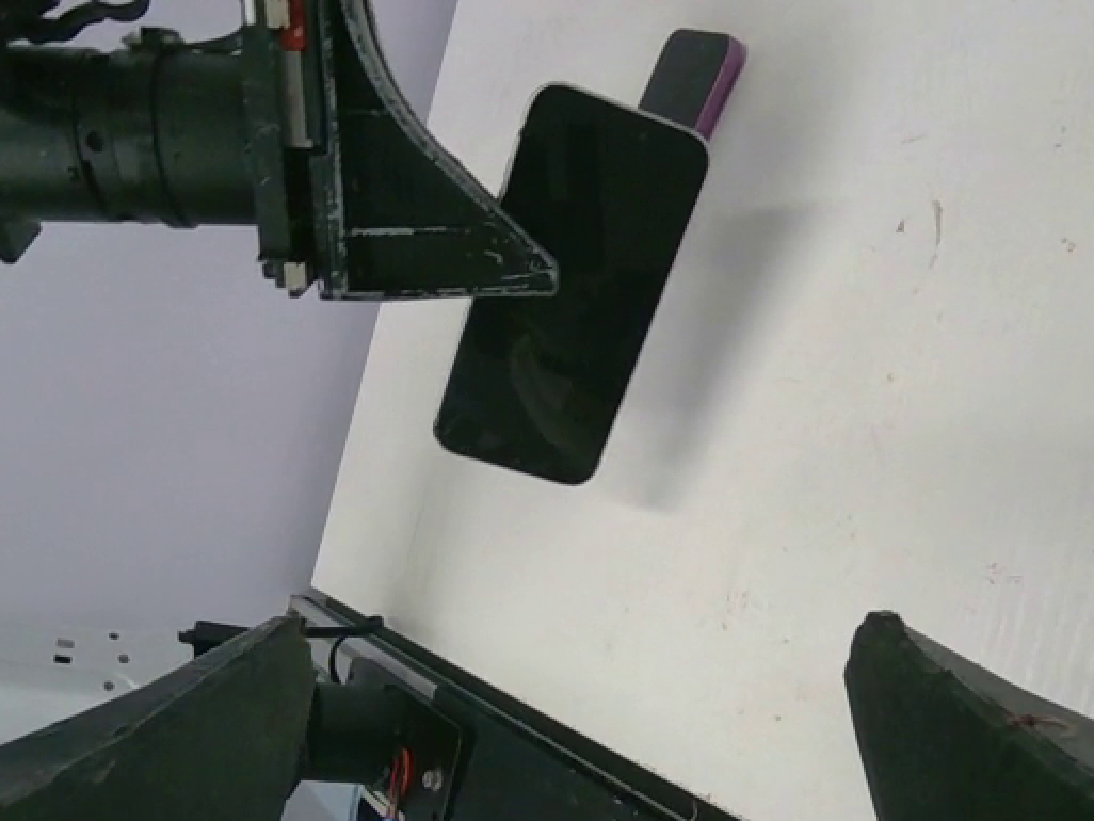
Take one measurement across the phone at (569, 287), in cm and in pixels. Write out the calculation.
Real size ~ 14.3 cm
Endpoints: (509, 468), (629, 108)
Size in the image = sqrt((629 - 509)**2 + (468 - 108)**2) = 379 px
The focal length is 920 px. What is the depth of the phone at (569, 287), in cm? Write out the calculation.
Distance from the camera = focal length * real size / size in the image = 920 * 14.3 / 379 = 34.7 cm
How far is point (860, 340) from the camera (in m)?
0.35
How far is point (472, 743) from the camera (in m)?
0.53
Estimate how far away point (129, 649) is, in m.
0.53
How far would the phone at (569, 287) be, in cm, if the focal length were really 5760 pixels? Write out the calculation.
Distance from the camera = focal length * real size / size in the image = 5760 * 14.3 / 379 = 217.3 cm
